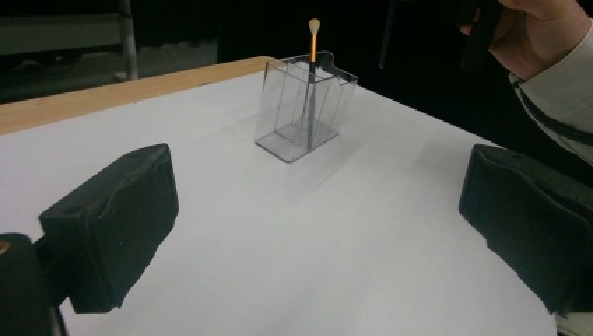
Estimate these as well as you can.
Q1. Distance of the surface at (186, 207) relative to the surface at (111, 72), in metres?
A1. 2.01 m

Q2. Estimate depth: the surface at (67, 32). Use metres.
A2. 1.42 m

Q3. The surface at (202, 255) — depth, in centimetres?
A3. 24 cm

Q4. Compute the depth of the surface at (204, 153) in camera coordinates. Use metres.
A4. 0.35 m

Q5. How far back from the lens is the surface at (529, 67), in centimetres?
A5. 33 cm

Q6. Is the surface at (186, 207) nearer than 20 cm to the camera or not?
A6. No

